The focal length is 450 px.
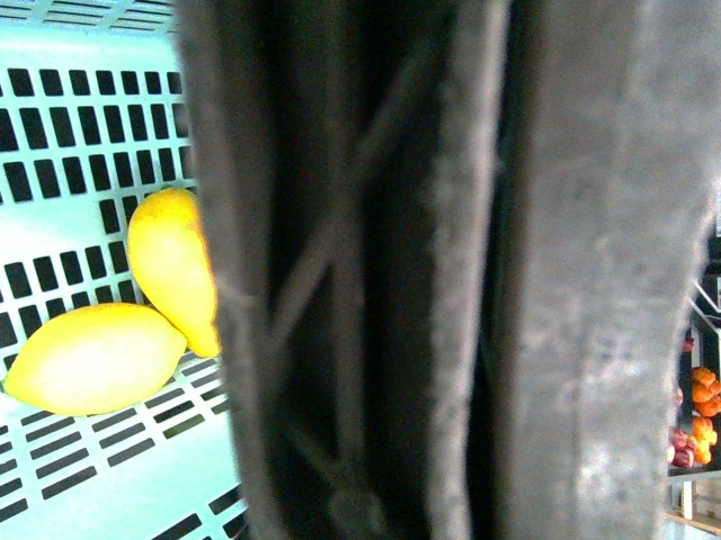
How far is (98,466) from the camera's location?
0.743ft

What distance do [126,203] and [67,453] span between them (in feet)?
0.453

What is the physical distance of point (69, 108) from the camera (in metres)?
0.232

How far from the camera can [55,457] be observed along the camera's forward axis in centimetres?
22.6

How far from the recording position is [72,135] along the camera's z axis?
23.6cm

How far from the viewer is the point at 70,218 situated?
0.244 m

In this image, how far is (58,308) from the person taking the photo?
247mm

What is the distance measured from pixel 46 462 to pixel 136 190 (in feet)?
0.496

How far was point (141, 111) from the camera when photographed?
0.834ft

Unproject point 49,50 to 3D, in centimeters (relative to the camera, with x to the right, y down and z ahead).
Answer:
(-15.5, -11.3, 22.2)

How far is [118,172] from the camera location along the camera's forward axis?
0.833ft

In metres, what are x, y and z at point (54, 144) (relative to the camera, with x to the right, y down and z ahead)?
(-0.159, -0.069, 0.232)

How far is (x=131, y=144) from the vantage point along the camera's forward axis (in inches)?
10.02

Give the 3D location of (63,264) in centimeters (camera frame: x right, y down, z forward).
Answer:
(-16.4, -0.6, 24.6)
